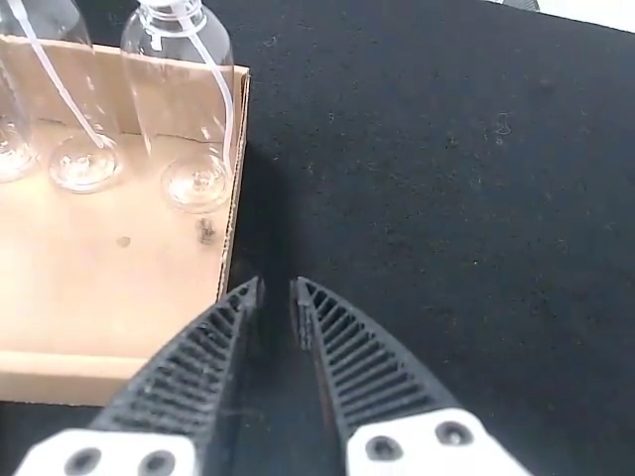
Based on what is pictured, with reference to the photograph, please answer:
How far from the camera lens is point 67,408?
208mm

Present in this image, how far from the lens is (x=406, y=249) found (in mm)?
273

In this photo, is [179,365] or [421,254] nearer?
[179,365]

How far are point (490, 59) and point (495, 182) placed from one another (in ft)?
0.443

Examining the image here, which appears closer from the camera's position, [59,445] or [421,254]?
[59,445]

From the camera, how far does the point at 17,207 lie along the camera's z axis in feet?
0.868

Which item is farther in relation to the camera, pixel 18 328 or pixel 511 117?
pixel 511 117

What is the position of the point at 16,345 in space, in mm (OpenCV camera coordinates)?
(-147, 55, 225)

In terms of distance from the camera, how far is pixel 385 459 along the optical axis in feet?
0.257

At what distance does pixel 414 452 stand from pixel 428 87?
322mm

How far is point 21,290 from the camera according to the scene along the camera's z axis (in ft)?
0.791

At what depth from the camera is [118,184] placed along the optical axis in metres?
0.278

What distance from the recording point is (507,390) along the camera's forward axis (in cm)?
23.6

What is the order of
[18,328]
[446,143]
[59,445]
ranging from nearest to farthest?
[59,445]
[18,328]
[446,143]

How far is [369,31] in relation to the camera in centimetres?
38.0

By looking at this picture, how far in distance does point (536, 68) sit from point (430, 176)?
16.6 centimetres

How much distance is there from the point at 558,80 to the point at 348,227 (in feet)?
0.793

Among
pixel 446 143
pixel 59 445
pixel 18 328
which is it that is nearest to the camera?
pixel 59 445

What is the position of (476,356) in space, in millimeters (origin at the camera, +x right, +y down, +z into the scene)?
(89, 65, 243)

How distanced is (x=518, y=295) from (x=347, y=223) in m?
0.108

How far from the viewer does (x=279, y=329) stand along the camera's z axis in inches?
9.47

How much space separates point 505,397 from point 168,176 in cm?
22.3

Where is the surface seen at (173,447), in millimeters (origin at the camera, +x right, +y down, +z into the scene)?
(-22, 35, 73)
